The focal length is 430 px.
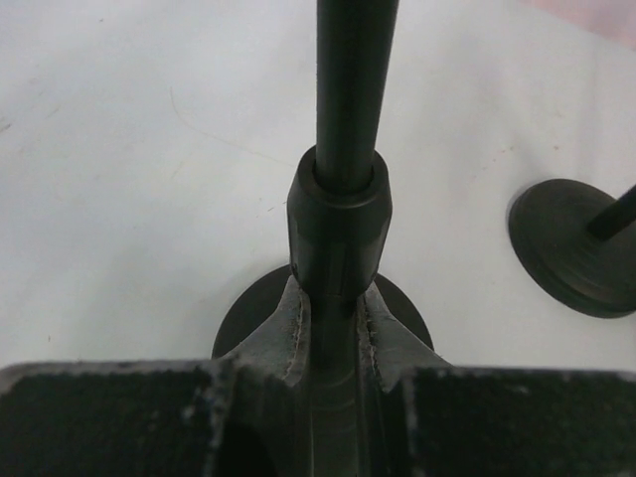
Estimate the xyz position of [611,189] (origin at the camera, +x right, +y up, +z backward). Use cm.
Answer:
(24.6, 4.1, -34.4)

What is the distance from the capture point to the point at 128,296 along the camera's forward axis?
22.6 centimetres

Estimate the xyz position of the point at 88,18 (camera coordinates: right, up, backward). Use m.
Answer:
(-0.180, 0.174, -0.343)

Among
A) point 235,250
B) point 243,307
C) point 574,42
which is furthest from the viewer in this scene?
point 574,42

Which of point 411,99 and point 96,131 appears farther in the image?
point 411,99

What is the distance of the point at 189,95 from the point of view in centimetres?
31.5

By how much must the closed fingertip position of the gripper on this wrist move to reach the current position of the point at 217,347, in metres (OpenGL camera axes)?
(-0.056, -0.036, -0.064)

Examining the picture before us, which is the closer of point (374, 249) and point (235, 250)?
point (374, 249)

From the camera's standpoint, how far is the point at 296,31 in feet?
1.266

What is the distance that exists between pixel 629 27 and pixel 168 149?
56.4cm

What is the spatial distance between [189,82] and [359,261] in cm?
27.3

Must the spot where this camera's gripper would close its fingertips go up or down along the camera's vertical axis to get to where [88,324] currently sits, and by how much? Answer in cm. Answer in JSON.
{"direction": "down", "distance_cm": 2.5}

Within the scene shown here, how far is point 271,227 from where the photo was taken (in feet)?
0.870

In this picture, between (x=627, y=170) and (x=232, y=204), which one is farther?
(x=627, y=170)

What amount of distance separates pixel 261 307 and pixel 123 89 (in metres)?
0.198

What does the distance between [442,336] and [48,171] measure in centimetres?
25.2

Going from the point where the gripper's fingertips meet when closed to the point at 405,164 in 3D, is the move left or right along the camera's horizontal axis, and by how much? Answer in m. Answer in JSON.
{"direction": "right", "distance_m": 0.059}

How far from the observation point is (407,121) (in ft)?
1.127

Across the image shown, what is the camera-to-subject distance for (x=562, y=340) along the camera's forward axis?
25.7cm

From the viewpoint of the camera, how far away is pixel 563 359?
0.250 m

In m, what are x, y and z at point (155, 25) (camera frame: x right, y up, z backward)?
(-0.132, 0.174, -0.353)

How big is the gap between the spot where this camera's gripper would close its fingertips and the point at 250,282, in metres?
0.103

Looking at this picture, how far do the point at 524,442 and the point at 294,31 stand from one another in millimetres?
409

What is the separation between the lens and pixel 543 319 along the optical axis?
0.262m

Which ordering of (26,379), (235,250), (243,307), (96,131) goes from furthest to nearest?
(96,131), (235,250), (243,307), (26,379)

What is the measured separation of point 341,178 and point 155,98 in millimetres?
267

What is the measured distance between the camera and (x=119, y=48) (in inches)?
13.02
